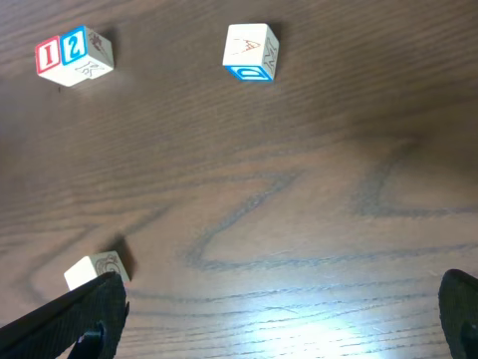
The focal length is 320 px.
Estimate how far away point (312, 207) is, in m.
0.228
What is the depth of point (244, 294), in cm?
23.9
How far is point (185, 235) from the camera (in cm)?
25.9
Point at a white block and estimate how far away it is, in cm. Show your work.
Position in the image: (251, 54)
Endpoints: (249, 79), (252, 24)
Size in the image = √((252 - 249)² + (79 - 24)²) = 55 px
Real size ≈ 3.8 cm
Depth = focal length × real size / size in the image = 320 × 3.8 / 55 = 22.1 cm
